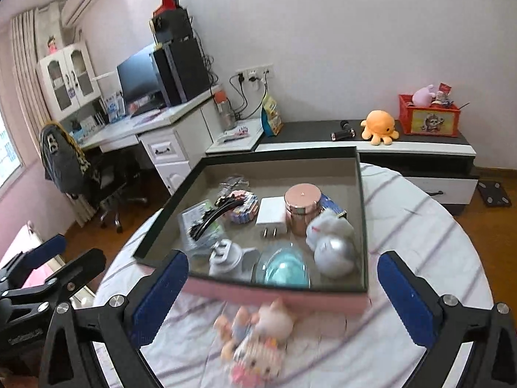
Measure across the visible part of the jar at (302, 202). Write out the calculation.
True size ≈ 6.7 cm
Opposite edges: (302, 183), (302, 236)
Apparent size = 236 - 183 = 53 px
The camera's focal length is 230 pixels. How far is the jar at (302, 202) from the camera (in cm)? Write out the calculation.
Distance = focal length * true size / apparent size = 230 * 6.7 / 53 = 29.1 cm
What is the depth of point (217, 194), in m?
0.400
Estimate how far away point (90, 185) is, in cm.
126.7
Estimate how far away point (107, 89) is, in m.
1.605
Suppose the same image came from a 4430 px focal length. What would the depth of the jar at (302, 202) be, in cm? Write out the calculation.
Distance = focal length * true size / apparent size = 4430 * 6.7 / 53 = 560.0 cm
